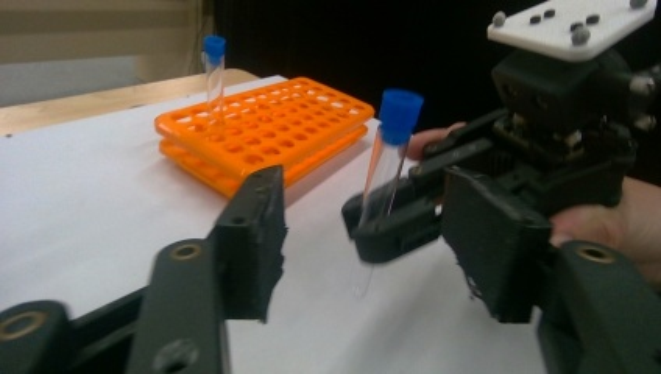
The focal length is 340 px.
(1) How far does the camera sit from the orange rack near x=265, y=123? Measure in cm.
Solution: 34.4 cm
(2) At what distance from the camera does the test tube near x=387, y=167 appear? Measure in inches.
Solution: 5.6 in
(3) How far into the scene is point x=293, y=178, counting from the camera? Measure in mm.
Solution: 329 mm
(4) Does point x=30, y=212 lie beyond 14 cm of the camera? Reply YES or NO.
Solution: YES
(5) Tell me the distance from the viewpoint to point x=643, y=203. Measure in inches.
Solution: 6.7 in
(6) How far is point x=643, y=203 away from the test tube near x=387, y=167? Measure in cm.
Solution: 13.7 cm
